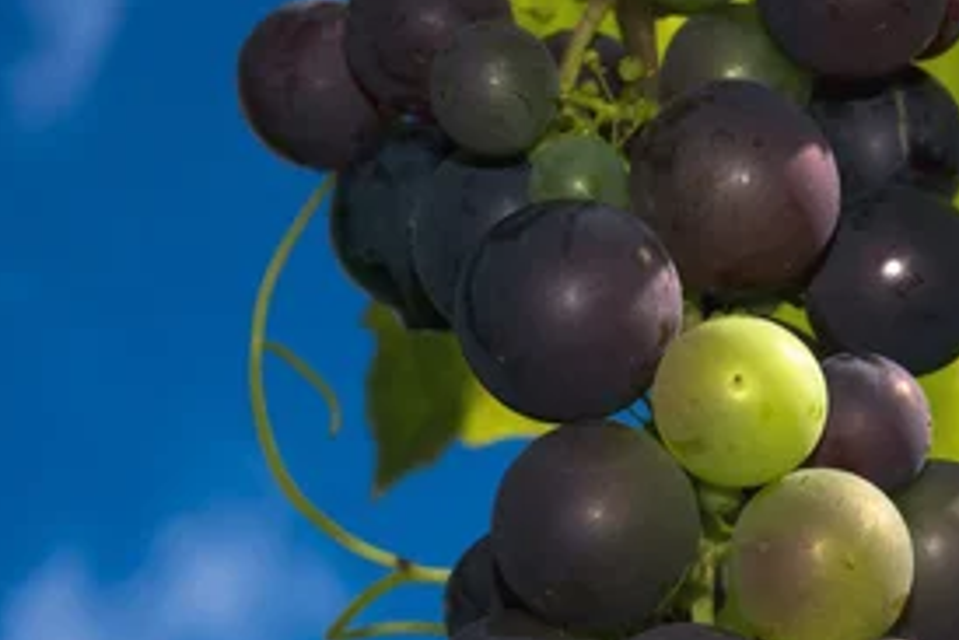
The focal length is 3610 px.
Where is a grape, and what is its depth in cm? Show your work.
Position in the image: (568, 309)
Edge pixels: (484, 382), (652, 236)
Apparent size = √((652 − 484)² + (382 − 236)²) = 223 px
Actual size ≈ 1.6 cm
Distance from the camera = focal length × actual size / apparent size = 3610 × 1.6 / 223 = 25.9 cm
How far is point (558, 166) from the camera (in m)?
0.279
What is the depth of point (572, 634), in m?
0.274
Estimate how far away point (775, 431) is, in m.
0.264
